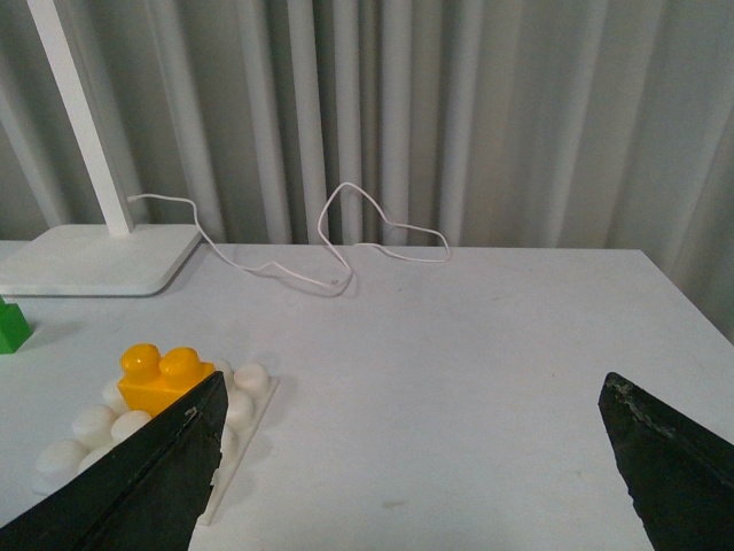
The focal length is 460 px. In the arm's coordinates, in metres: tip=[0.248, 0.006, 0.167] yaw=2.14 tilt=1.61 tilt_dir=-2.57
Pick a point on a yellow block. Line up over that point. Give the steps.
Yellow block: at (154, 381)
Where the gripper would land: below the image
Offset right in the image: about -0.156 m
Offset up in the image: about 0.160 m
Image right, in the arm's axes = (cos(yaw), sin(yaw)) = (cos(2.14), sin(2.14)) = (-0.539, 0.842)
Image up, in the arm's axes = (-sin(yaw), cos(yaw)) = (-0.842, -0.539)
Move = offset right * image right + offset up * image up = -0.156 * (-0.539, 0.842) + 0.160 * (-0.842, -0.539) = (-0.051, -0.218) m
New position = tip + move = (0.248, 0.006) + (-0.051, -0.218) = (0.197, -0.212) m
Distance to move = sqrt((-0.051)^2 + (-0.218)^2) = 0.224 m
Lined up before the move (within 0.02 m)? 0.224 >= 0.02, so no
